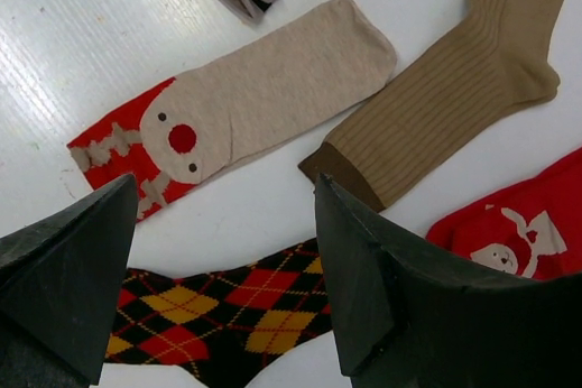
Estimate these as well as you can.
Question: Going left to right through the image, is the red sock located at [526, 230] the first of the black-orange argyle sock located at [222, 324] and the red sock located at [526, 230] you would count?
Answer: no

Question: Should a hand pushing the tan sock located at [486, 72] toward the gripper rest on its left side, camera's view?
Answer: no

Question: A curtain drawn sideways across the camera's view hides the black-orange argyle sock located at [222, 324] sooner than the red sock located at [526, 230]. Was it drawn from the left or right?
Answer: left

Question: To approach the tan sock located at [486, 72] from its side facing away from the gripper, should you come in from the left or right, in the camera's view?
Answer: right

